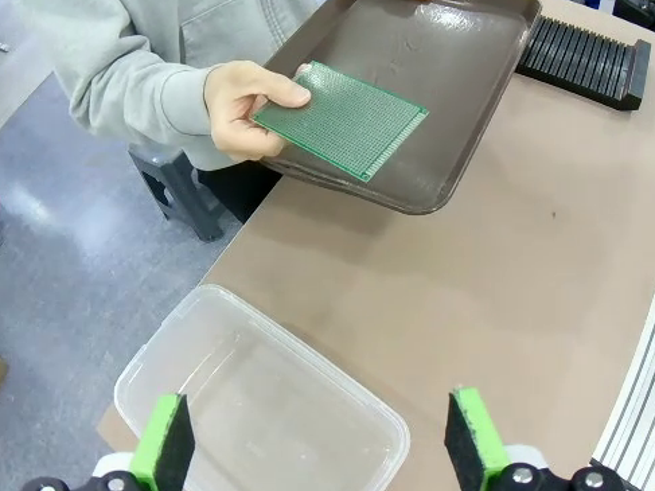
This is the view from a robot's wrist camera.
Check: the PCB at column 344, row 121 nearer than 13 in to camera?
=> No
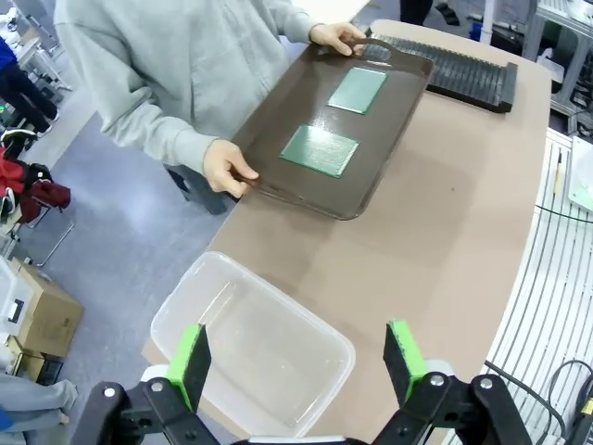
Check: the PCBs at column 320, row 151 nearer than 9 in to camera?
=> No
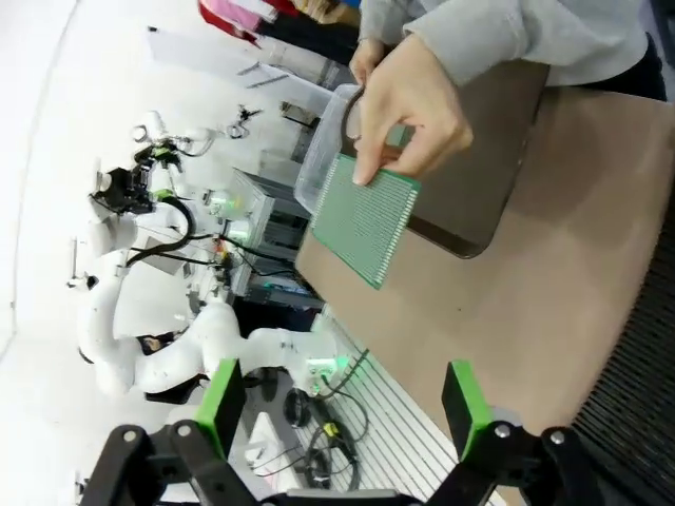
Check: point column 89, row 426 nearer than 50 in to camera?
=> No
